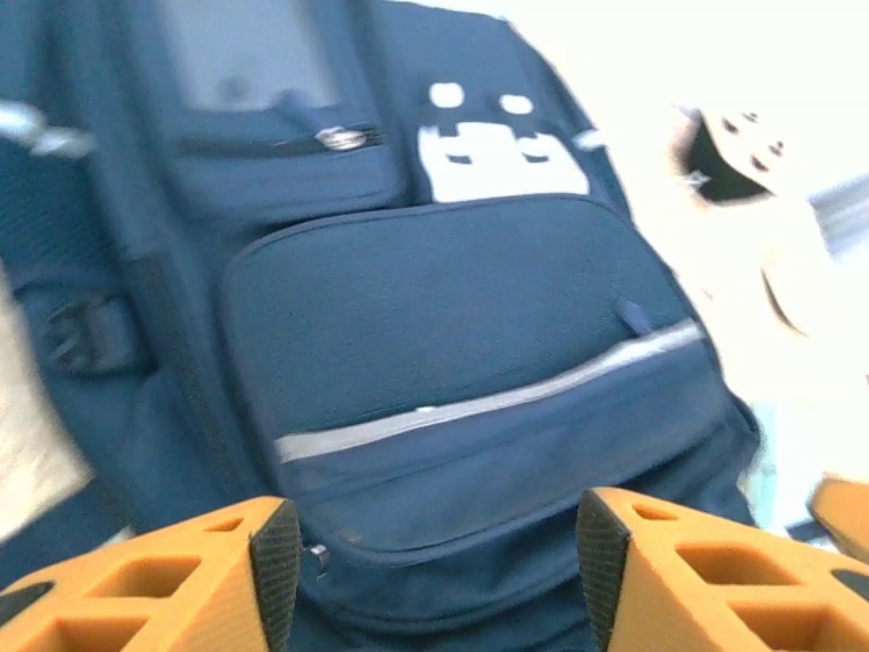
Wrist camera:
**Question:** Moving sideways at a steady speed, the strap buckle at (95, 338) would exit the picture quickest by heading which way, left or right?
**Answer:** left

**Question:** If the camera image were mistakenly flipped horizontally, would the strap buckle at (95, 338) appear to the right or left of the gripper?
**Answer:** right

